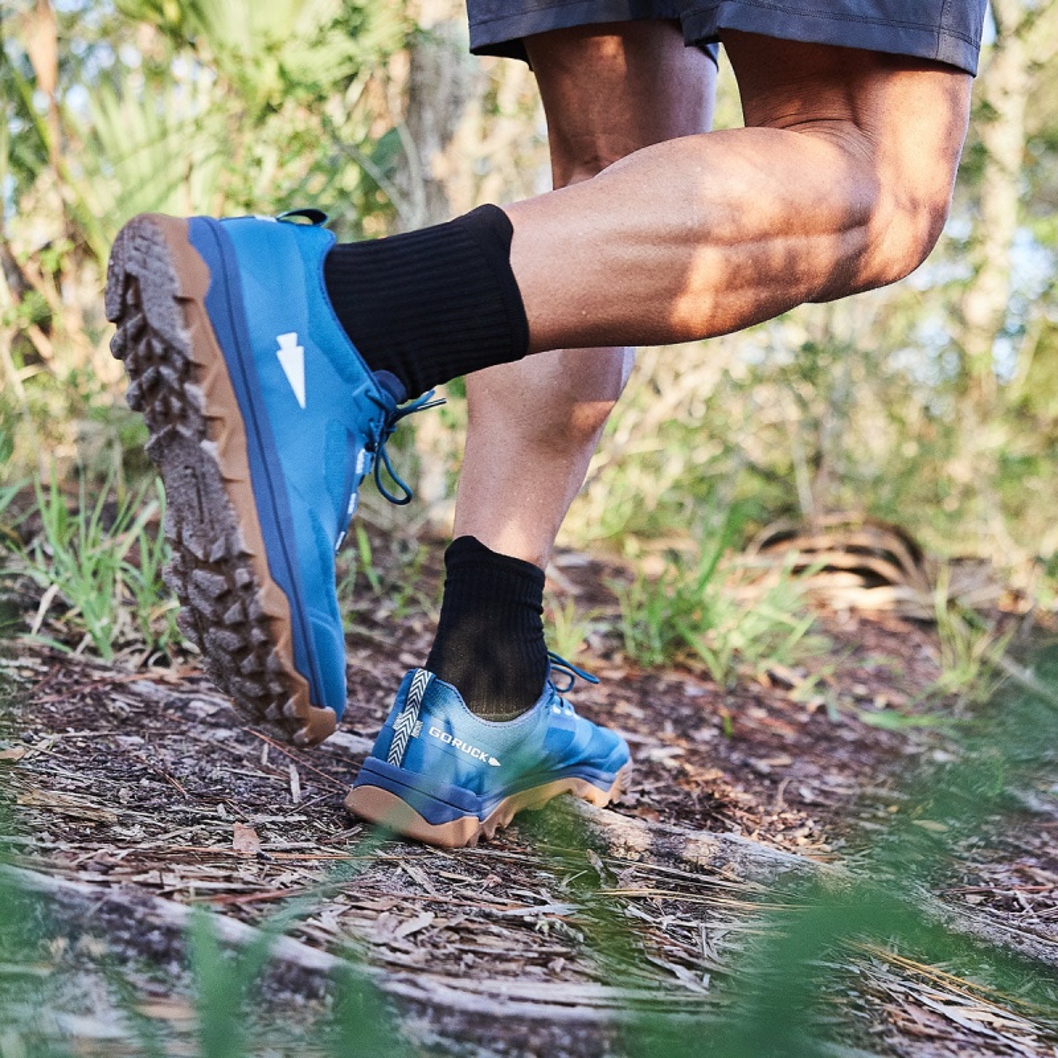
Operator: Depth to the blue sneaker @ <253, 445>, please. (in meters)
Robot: 0.901
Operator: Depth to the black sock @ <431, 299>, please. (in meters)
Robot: 0.924
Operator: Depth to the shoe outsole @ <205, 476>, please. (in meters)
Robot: 0.890
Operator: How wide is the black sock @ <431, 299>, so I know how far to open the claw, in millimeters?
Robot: 87
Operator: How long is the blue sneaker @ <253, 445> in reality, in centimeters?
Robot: 28.4
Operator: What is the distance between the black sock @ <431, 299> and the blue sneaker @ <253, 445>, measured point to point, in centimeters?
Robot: 12.7
